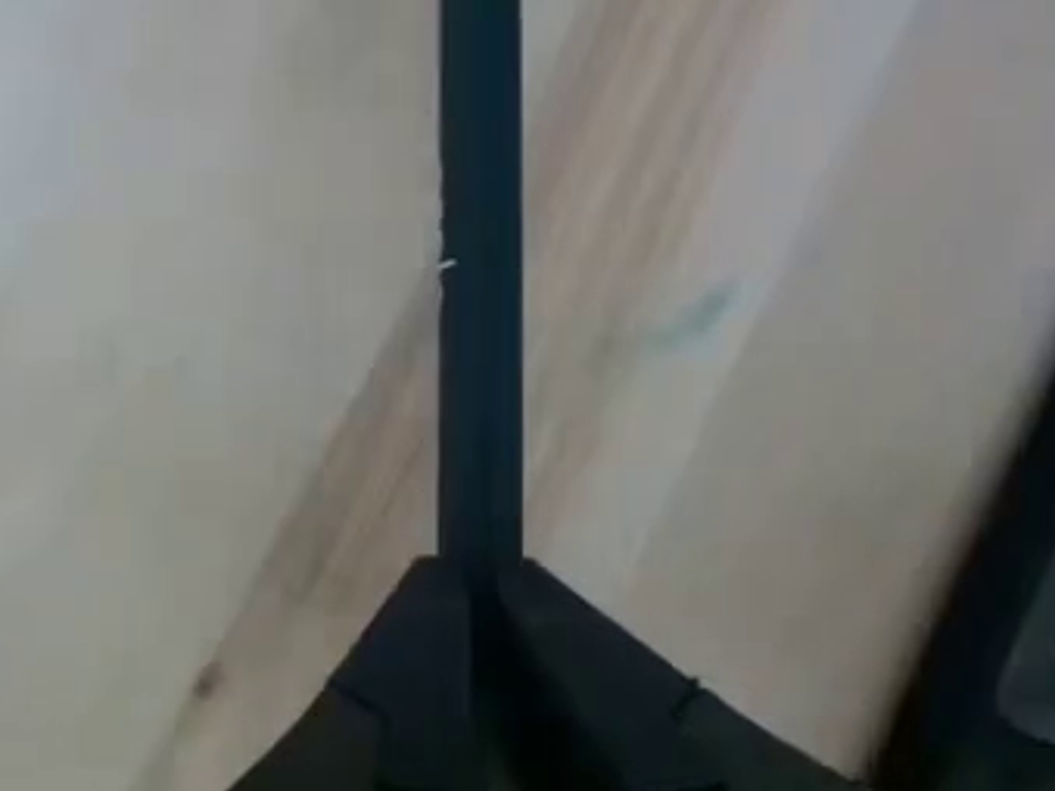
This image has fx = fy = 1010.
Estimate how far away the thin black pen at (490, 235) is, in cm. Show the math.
True size: about 1.0 cm
Endpoints: (443, 235), (521, 235)
Apparent size = 521 - 443 = 78 px
Depth = focal length * true size / apparent size = 1010 * 1.0 / 78 = 12.9 cm
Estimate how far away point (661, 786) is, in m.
0.06
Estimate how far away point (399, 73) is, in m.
0.14
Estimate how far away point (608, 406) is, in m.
0.15
